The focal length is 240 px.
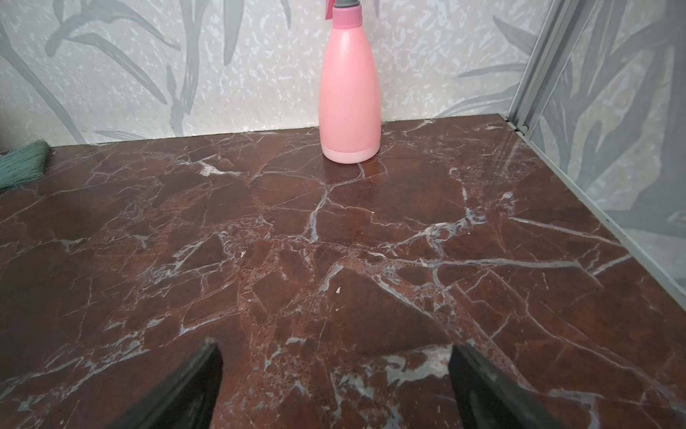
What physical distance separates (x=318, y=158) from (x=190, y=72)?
26.3 centimetres

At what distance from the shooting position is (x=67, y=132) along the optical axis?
1.531 ft

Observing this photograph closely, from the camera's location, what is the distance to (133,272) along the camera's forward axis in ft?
0.779

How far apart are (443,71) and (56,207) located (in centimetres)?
58.2

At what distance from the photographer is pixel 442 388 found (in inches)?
6.09

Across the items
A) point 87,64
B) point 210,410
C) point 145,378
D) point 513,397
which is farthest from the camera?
point 87,64

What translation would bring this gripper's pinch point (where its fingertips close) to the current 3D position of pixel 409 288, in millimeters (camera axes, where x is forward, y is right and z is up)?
(107, 61, -6)

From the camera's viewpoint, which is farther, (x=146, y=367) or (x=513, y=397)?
(x=146, y=367)

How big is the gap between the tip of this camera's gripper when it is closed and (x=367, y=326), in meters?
0.096

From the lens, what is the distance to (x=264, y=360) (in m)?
0.175

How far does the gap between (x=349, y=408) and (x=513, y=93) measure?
481 mm

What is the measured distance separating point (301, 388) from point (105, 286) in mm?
213

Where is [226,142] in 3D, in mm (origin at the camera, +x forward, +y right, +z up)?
(394, -178, 112)

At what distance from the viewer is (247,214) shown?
0.278m

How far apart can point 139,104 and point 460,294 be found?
0.563 m

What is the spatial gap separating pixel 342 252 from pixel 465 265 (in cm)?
10.9

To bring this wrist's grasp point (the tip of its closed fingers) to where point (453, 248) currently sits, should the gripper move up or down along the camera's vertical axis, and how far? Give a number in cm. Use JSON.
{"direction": "up", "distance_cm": 2.3}

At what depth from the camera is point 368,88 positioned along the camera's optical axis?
0.900 feet

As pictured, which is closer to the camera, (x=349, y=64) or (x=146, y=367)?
(x=146, y=367)

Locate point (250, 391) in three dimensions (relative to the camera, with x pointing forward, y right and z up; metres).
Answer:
(0.163, -0.057, -0.110)

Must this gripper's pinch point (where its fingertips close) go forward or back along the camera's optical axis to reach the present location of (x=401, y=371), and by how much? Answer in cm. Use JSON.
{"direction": "forward", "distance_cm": 6.7}

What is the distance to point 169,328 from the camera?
0.197 m

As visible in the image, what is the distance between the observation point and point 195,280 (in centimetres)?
22.5

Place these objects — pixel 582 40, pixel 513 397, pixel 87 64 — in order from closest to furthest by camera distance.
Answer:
pixel 513 397 → pixel 582 40 → pixel 87 64

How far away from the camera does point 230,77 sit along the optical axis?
0.398 metres

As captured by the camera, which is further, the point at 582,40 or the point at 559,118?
the point at 559,118

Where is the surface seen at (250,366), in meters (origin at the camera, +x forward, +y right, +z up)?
(0.173, -0.061, -0.100)
